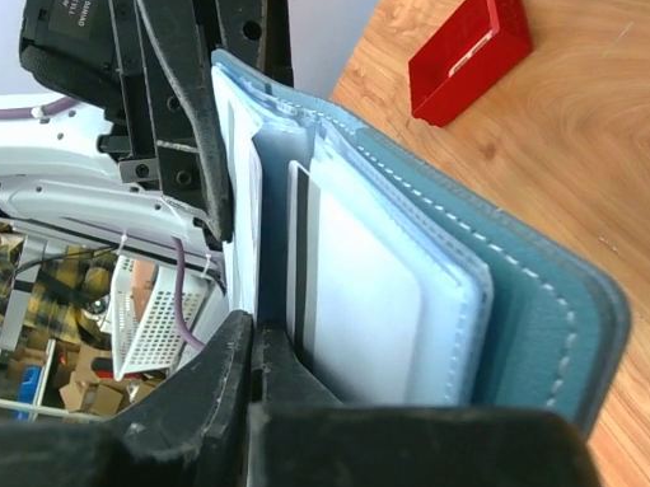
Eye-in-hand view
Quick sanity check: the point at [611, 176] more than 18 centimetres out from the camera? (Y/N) Y
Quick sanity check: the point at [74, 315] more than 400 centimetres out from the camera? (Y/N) N
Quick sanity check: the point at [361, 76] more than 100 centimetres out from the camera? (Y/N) N
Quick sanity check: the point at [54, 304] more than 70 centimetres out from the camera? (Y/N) Y
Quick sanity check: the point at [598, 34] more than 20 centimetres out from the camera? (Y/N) Y
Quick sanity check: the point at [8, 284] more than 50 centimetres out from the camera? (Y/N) Y
